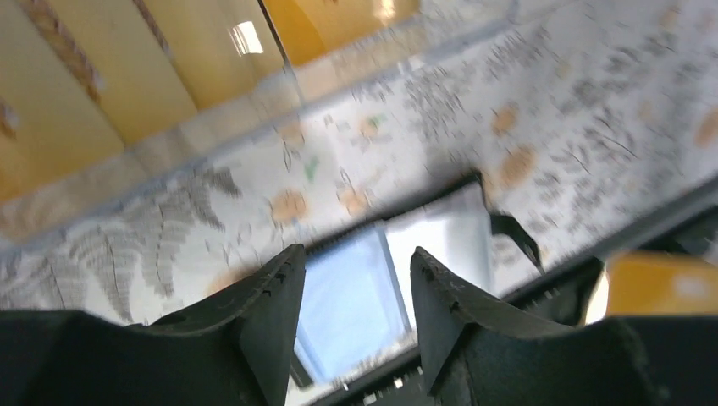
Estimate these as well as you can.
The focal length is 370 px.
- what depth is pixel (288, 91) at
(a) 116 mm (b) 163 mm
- b
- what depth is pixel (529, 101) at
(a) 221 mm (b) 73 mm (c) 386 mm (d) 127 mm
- a
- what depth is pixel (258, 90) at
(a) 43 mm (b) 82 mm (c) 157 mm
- c
